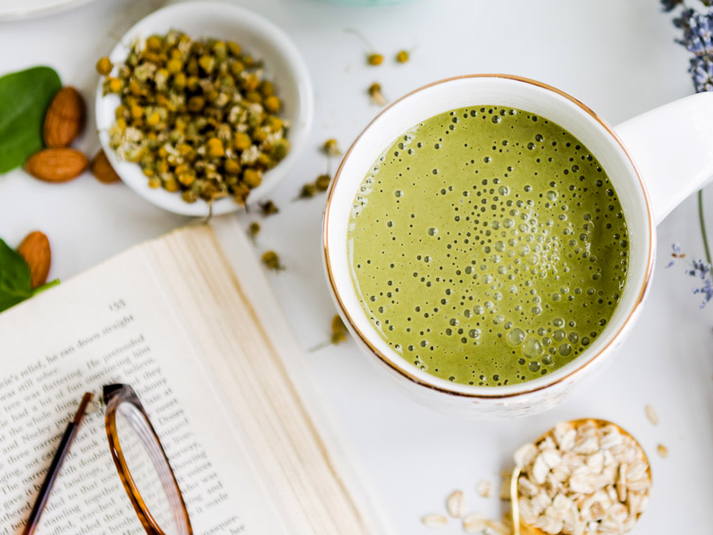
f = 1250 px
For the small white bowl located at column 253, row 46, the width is 72 millimeters.
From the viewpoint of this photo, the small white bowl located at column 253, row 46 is 423 millimeters away.
